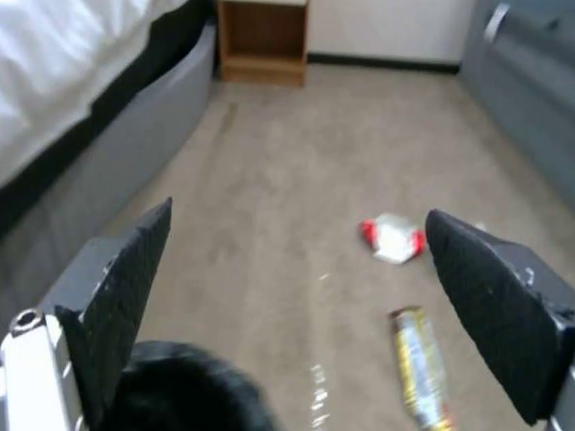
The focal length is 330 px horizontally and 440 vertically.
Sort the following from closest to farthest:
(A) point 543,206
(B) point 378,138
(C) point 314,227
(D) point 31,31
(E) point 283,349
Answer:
1. (D) point 31,31
2. (E) point 283,349
3. (C) point 314,227
4. (A) point 543,206
5. (B) point 378,138

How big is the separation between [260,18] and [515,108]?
3.728 ft

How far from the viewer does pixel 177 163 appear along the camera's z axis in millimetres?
1045

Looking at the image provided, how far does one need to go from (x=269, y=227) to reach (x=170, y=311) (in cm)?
30.2

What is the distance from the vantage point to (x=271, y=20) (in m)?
1.640

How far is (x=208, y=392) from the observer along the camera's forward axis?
26.7 cm

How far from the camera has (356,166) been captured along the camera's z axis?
3.641 feet

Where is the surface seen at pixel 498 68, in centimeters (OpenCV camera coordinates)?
(85.7, -44.9, 138.4)

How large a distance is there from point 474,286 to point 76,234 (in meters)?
0.817

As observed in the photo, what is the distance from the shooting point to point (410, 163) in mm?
1147

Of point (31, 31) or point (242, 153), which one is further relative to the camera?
point (242, 153)

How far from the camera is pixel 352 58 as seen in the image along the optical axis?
1.810m

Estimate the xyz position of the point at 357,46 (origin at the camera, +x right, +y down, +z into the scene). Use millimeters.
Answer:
(371, -674, 1782)

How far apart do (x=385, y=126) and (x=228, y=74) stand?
74.7cm

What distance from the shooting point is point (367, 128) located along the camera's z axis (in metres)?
1.310

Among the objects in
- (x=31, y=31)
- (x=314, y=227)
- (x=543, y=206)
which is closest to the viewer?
(x=31, y=31)

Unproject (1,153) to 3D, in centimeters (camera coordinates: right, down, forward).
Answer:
(-36.1, -5.9, 39.9)

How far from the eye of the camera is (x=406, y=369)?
1.987 ft

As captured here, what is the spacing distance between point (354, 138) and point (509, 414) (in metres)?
0.830

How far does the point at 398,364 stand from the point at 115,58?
28.34 inches

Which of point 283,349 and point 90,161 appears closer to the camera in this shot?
point 283,349

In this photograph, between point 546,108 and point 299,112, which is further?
point 299,112

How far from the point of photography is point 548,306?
0.084 meters
